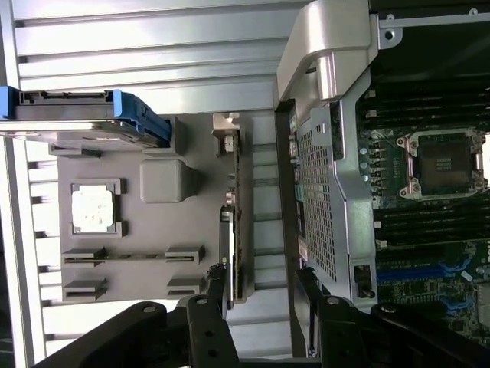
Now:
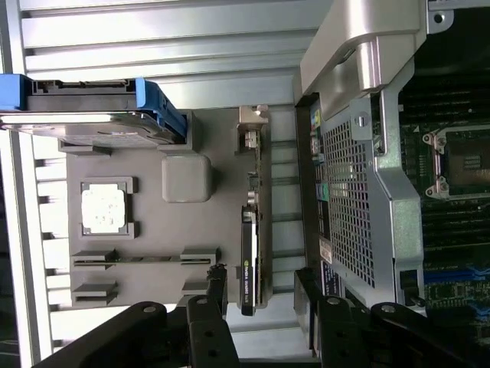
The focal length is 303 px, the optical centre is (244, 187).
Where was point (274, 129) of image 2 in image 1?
[256, 133]
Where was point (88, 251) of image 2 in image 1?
[78, 249]
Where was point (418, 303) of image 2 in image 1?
[368, 294]
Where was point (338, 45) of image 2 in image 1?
[300, 58]
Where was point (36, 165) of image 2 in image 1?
[29, 168]
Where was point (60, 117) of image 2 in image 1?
[45, 125]
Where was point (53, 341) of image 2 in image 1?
[45, 335]
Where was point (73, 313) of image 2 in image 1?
[64, 309]
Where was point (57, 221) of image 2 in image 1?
[48, 220]
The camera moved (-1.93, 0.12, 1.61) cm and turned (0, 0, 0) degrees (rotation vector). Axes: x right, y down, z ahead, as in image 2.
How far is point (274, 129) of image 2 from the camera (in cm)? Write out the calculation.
In image 1: (256, 133)
Lens distortion: small
With the camera's turn undone = (256, 133) rotated by (0, 0, 0) degrees = (256, 133)
Shift in x = 256 − 274 = -18 px
Pixels from centre = 256 − 244 = 12 px
Depth = (focal length × move right − pixels from centre × move ahead) ÷ shift = (303 × (-1.93) − 12 × 1.61) ÷ (-18) = (-584.79 − 19.32) ÷ (-18) = -604.11 ÷ (-18) = 33.6 cm
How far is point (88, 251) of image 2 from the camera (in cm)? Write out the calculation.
In image 1: (78, 249)
Lens distortion: small
With the camera's turn undone = (78, 249) rotated by (0, 0, 0) degrees = (78, 249)
Shift in x = 78 − 88 = -10 px
Pixels from centre = 78 − 244 = -166 px
Depth = (focal length × move right − pixels from centre × move ahead) ÷ shift = (303 × (-1.93) − (-166) × 1.61) ÷ (-10) = (-584.79 − (-267.26)) ÷ (-10) = -317.53 ÷ (-10) = 31.8 cm
